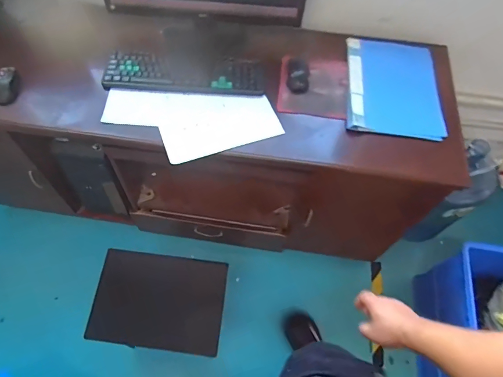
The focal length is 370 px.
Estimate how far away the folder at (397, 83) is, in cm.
96.6
